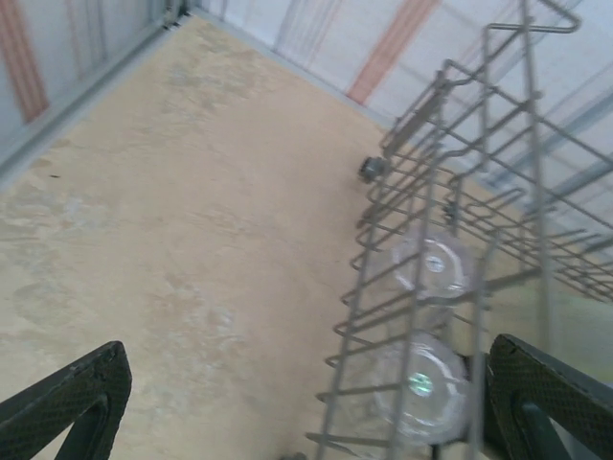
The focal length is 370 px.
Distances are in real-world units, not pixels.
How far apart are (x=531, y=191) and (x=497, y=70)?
22.2 centimetres

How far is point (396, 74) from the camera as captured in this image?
0.521 meters

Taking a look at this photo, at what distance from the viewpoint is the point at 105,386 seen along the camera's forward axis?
8.8 cm

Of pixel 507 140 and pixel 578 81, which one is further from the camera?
pixel 507 140

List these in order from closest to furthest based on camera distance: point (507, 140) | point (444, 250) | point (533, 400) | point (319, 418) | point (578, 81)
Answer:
point (533, 400) < point (444, 250) < point (319, 418) < point (578, 81) < point (507, 140)

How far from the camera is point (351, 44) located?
1.671ft

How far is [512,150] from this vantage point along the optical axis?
55.5 centimetres

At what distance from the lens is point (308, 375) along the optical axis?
0.341 m

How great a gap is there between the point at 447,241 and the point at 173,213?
0.250 m

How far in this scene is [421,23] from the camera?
462 millimetres

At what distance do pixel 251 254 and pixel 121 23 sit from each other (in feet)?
1.092

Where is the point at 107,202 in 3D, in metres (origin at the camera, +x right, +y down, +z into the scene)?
(-0.180, -0.023, 0.342)

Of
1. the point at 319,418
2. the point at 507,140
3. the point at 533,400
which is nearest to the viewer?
the point at 533,400

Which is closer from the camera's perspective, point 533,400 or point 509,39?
point 533,400

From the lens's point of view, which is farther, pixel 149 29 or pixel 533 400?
pixel 149 29

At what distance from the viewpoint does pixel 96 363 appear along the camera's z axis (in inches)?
3.33

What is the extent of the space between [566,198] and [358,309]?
0.435 metres

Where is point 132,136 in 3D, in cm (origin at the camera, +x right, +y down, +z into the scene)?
(-17.5, -9.4, 38.2)

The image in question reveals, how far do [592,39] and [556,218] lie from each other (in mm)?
295

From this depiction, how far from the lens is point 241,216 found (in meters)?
0.389

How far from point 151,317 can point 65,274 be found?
0.254 feet

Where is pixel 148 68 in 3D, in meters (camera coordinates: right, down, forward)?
(-0.178, -0.184, 0.430)

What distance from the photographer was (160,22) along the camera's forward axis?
48.9cm
